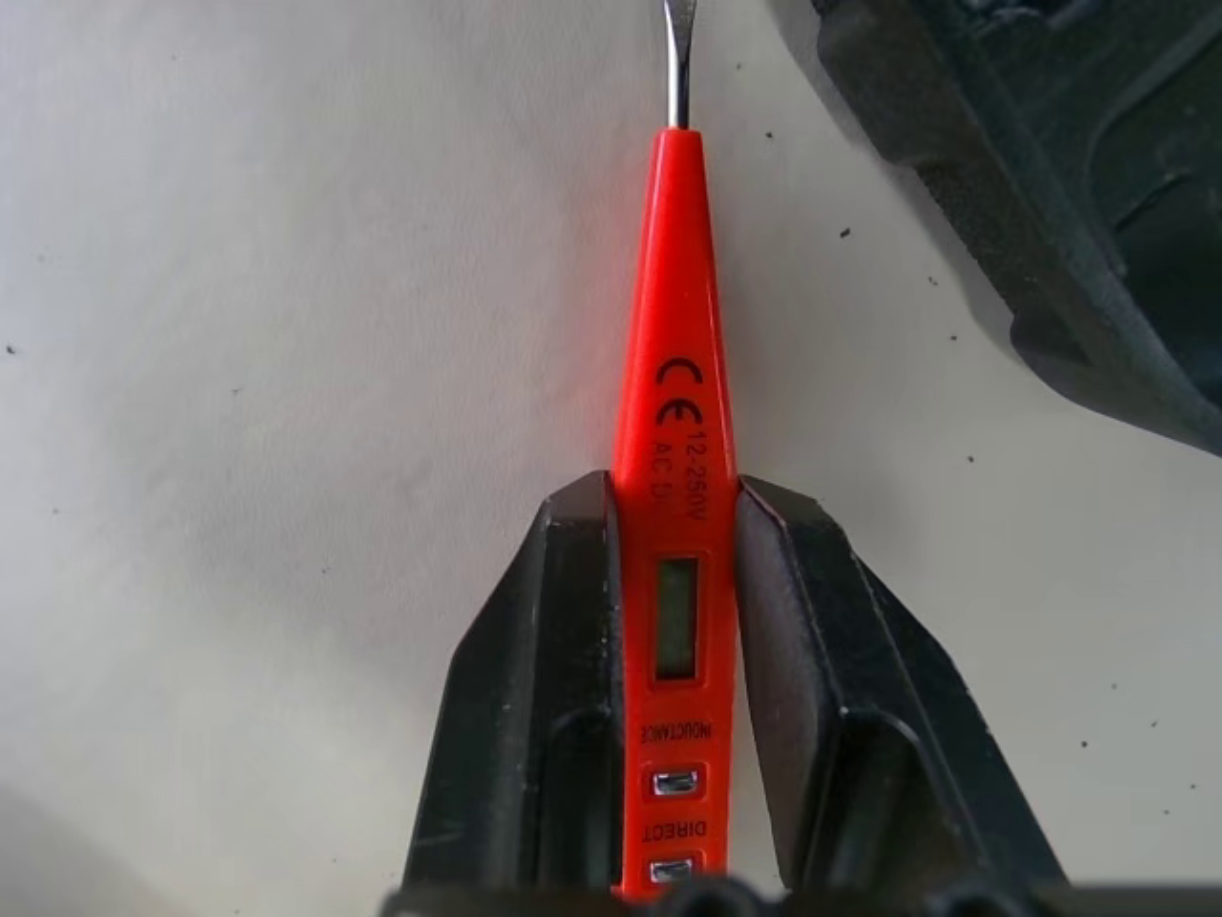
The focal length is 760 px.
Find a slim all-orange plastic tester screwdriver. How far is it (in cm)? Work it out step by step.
Pixel: (673, 476)
Edge pixels: (616, 449), (731, 447)
Apparent span = sqrt((731 - 616)^2 + (449 - 447)^2) = 115 px
Actual span ≈ 1.4 cm
Distance from the camera = focal length * actual span / apparent span = 760 * 1.4 / 115 = 9.3 cm
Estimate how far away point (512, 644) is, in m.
0.07
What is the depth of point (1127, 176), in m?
0.07
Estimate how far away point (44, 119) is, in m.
0.08
